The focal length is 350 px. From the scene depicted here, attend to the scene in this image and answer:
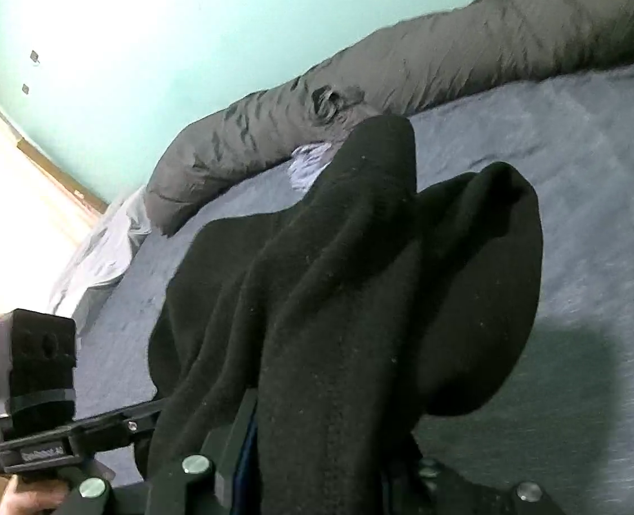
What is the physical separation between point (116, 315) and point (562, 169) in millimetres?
1238

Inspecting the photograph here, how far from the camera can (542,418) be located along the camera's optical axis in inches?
9.03

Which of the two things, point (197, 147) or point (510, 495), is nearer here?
point (510, 495)

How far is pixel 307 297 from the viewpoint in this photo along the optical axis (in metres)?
0.107

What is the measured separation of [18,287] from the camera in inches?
55.14

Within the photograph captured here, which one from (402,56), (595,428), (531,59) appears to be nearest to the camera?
(595,428)

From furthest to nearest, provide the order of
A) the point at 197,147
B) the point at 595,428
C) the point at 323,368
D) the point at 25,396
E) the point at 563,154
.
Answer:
the point at 197,147, the point at 563,154, the point at 595,428, the point at 25,396, the point at 323,368

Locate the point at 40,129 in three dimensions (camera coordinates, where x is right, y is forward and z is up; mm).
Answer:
(-1676, 1528, 886)

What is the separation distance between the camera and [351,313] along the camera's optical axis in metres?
0.105

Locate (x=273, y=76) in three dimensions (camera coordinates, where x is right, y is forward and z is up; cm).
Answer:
(-15.2, 114.5, 67.2)

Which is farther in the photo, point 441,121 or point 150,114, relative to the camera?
point 150,114

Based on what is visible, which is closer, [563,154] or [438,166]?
[563,154]

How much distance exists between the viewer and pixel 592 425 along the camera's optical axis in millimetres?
196

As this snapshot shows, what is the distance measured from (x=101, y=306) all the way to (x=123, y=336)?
0.417 m

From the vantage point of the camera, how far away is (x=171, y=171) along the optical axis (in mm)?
1103

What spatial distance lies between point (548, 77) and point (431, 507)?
0.822 m

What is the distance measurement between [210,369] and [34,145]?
249.4cm

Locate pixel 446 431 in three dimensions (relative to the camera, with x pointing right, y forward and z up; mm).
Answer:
(123, 276, -157)

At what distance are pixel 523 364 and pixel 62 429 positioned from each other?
1.207ft

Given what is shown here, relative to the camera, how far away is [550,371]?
255mm

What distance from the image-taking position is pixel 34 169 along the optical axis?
5.275ft

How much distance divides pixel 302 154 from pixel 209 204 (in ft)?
1.329

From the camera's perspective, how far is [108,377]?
759mm
